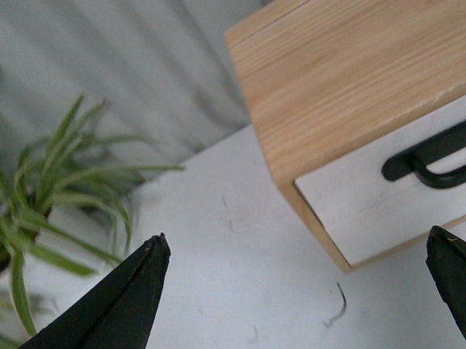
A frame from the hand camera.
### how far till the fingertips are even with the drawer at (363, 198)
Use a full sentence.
Only counting the approach direction, the drawer at (363, 198) is forward of the fingertip plane by 5.3 in.

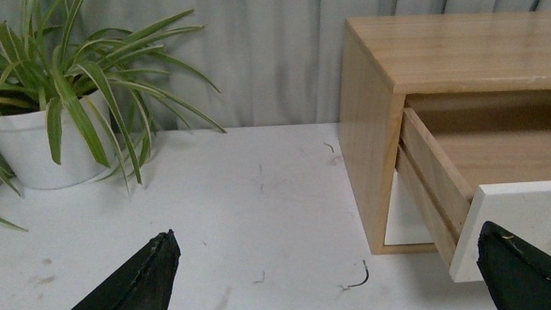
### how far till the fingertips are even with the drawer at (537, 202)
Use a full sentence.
Only counting the approach direction, the drawer at (537, 202) is forward of the fingertip plane by 3.6 in.

